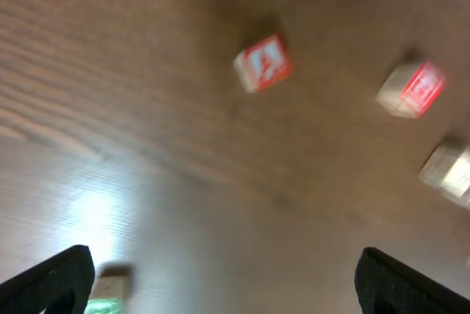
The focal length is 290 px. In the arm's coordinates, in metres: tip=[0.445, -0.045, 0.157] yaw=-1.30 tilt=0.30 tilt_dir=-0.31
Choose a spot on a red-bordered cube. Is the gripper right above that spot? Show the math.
Red-bordered cube: at (261, 65)
Going straight down, the gripper lands at: (190, 159)
Gap right in the image: about 0.053 m
Gap up in the image: about 0.078 m
Image right, in the arm's axes = (cos(yaw), sin(yaw)) = (cos(-1.30), sin(-1.30)) = (0.267, -0.964)
Image up, in the arm's axes = (-sin(yaw), cos(yaw)) = (0.964, 0.267)
Move = gap right * image right + gap up * image up = 0.053 * (0.267, -0.964) + 0.078 * (0.964, 0.267) = (0.089, -0.030) m
Target = tip + move = (0.445, -0.045) + (0.089, -0.030) = (0.534, -0.075) m
Distance to move = sqrt(0.089^2 + (-0.030)^2) = 0.094 m
Lined up (within 0.02 m)? 0.094 >= 0.02, so no
